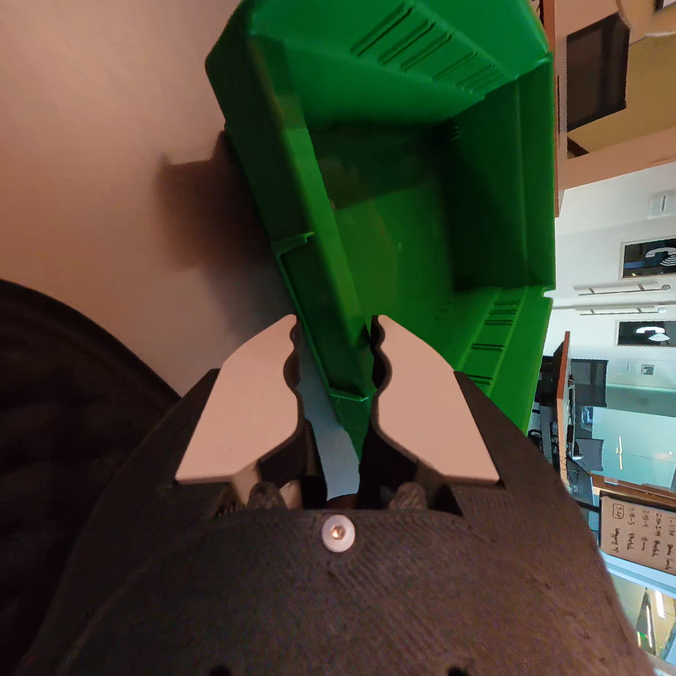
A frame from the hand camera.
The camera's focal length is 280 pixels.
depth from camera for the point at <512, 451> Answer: approx. 69 millimeters
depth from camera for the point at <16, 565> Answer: approx. 71 millimeters
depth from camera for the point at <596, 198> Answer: approx. 3384 millimeters
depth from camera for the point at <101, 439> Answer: approx. 84 millimeters
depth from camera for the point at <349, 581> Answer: approx. 44 millimeters
